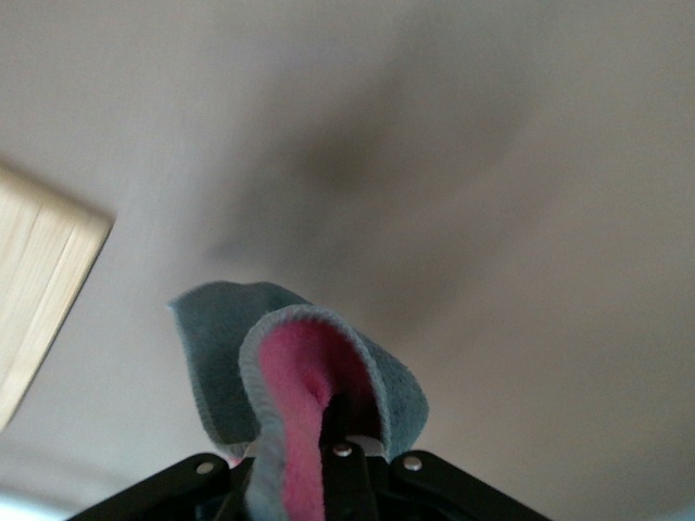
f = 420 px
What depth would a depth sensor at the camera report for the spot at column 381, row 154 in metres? 0.269
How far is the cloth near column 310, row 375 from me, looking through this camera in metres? 0.185
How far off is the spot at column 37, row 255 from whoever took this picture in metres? 0.296
